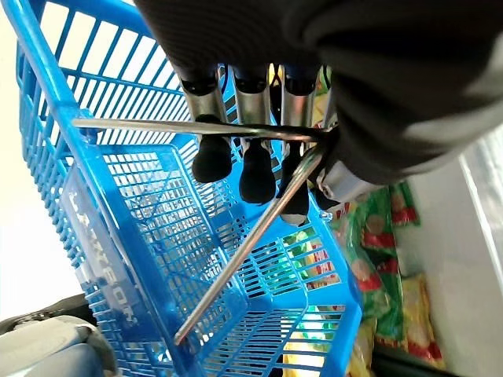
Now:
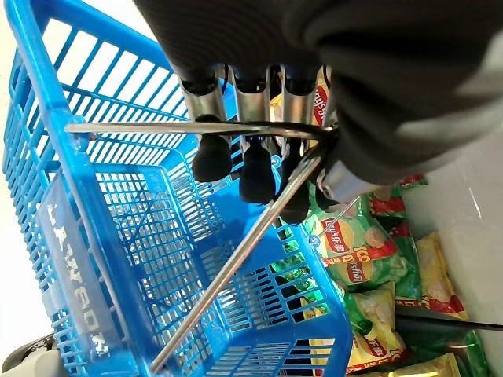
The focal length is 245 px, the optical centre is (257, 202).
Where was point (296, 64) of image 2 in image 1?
on the gripper
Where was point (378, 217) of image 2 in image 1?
[367, 251]
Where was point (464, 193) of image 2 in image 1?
[453, 241]
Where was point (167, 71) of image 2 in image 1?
hidden
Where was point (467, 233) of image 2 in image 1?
[453, 281]
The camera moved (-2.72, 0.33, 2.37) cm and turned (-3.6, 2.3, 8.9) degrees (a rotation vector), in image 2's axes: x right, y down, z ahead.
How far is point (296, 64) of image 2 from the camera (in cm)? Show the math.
Same point in image 1: it moves with the camera, so can't triangulate
Depth by eye ≈ 7.7 cm
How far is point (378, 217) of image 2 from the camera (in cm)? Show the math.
Same point in image 1: (367, 251)
Lens distortion: small
Without the rotation = (367, 251) rotated by (3.6, -2.3, -8.9) degrees = (359, 218)
Shift in x = 359 - 378 = -19 px
Pixels from centre = 359 - 257 = 102 px
Depth = (focal length · move right - pixels from centre · move ahead) / shift = (245 · (-2.72) - 102 · 2.37) / (-19) = (-666.4 - 241.74) / (-19) = -908.14 / (-19) = 47.8 cm
